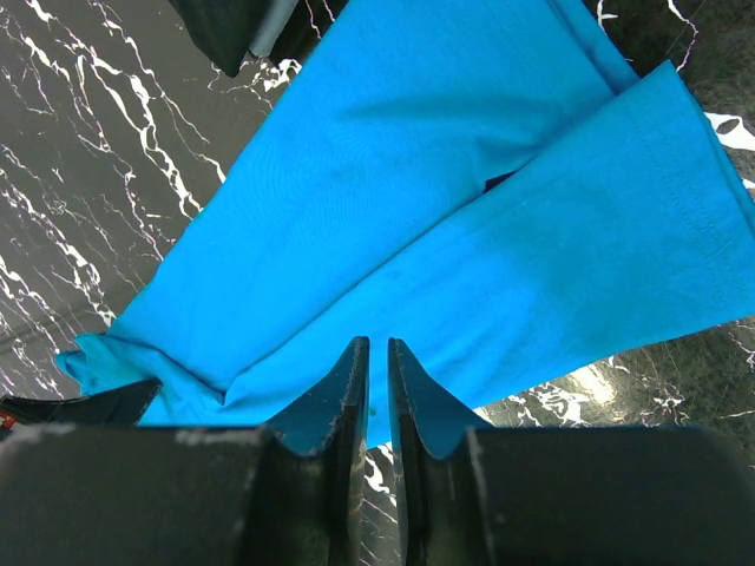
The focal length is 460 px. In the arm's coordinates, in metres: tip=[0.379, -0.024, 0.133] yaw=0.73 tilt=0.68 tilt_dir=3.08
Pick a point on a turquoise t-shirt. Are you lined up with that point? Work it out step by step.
Turquoise t-shirt: at (389, 212)
Spot straight below the gripper: (488, 246)
Offset right in the picture ~ -0.059 m
Offset up in the picture ~ 0.011 m
Picture right, in the arm's axes = (cos(yaw), sin(yaw)) = (cos(0.73), sin(0.73)) = (0.745, 0.667)
Picture up, in the arm's axes = (-sin(yaw), cos(yaw)) = (-0.667, 0.745)
Move = offset right * picture right + offset up * picture up = -0.059 * (0.745, 0.667) + 0.011 * (-0.667, 0.745) = (-0.051, -0.031) m
Goal = tip + move = (0.379, -0.024) + (-0.051, -0.031) = (0.328, -0.055) m
Distance to move = sqrt((-0.051)**2 + (-0.031)**2) = 0.060 m
Lined up (within 0.02 m)? 0.060 >= 0.02, so no
